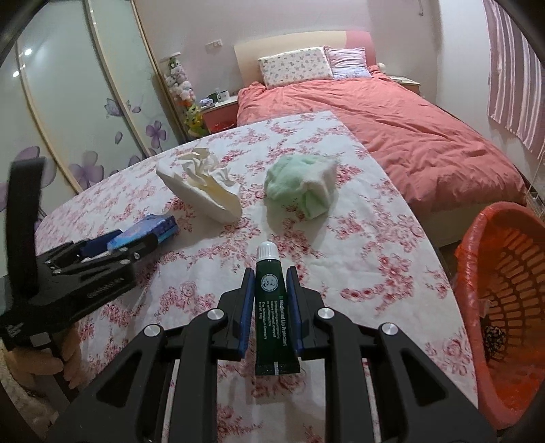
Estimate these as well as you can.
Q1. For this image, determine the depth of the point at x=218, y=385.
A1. ~106 mm

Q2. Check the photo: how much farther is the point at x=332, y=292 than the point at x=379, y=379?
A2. ~89 mm

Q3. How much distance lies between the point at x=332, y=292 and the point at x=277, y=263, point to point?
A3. ~53 mm

